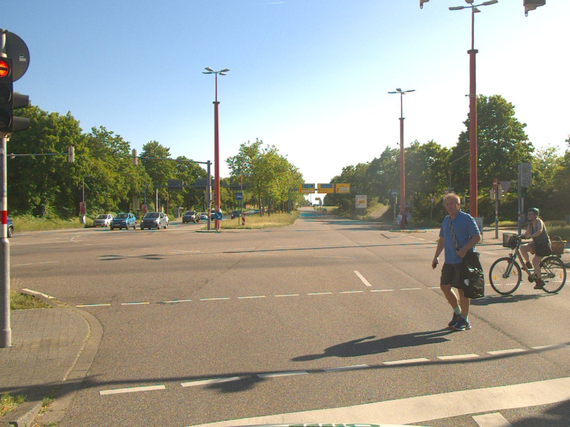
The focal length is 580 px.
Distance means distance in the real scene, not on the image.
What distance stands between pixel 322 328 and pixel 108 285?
619cm

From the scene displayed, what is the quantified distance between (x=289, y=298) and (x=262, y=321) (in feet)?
7.46

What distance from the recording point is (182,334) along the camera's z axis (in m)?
7.44

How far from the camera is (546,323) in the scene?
323 inches

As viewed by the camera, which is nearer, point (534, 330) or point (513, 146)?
point (534, 330)

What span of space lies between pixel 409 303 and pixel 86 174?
213ft

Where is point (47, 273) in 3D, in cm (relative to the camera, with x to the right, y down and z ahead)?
(-594, 143, 1462)

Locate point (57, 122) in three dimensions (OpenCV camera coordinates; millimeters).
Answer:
(-25304, -9601, 64776)

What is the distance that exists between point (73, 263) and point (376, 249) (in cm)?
1169

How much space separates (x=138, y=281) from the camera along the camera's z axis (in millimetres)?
13017

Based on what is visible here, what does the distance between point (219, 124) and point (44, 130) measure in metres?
29.6

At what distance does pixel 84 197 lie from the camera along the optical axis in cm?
7438

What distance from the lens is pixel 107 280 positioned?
1313 centimetres

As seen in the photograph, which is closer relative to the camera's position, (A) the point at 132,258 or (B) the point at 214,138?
(A) the point at 132,258

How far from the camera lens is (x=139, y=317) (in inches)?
341

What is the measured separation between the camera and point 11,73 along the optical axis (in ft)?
21.5

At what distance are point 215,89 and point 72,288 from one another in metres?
37.8

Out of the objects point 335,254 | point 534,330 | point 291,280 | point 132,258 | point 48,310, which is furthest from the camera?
point 335,254

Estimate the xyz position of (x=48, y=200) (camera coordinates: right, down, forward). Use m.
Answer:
(-27.64, -1.47, 68.34)

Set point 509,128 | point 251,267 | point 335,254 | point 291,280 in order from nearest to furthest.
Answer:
1. point 291,280
2. point 251,267
3. point 335,254
4. point 509,128

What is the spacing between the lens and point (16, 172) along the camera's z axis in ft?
205

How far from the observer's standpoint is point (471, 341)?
23.3 feet

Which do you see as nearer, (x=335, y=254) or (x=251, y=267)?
(x=251, y=267)
